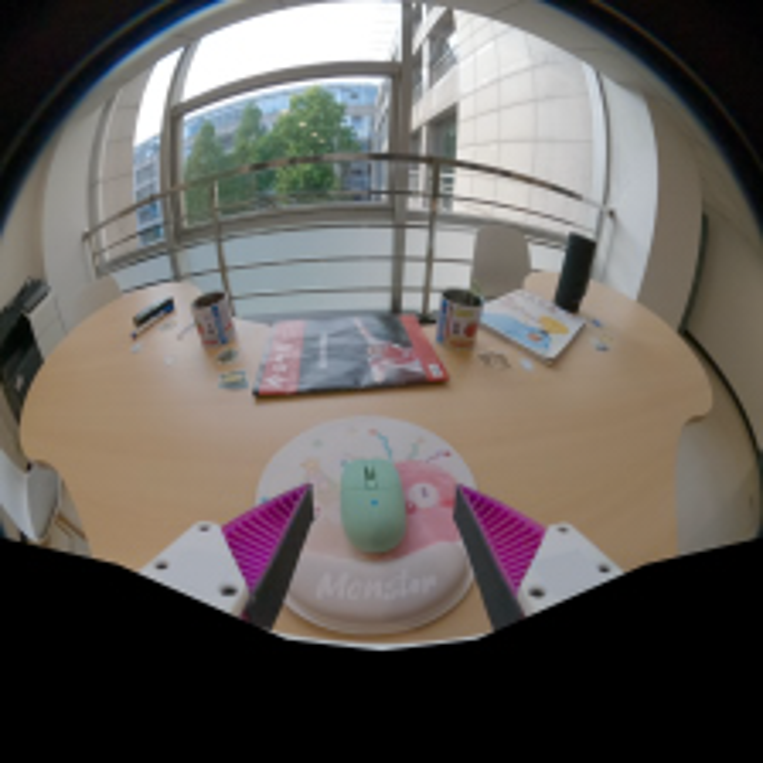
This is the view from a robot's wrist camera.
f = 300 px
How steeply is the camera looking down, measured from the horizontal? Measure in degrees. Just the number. 40
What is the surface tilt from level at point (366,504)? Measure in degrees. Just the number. 13
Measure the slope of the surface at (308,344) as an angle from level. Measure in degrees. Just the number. 1
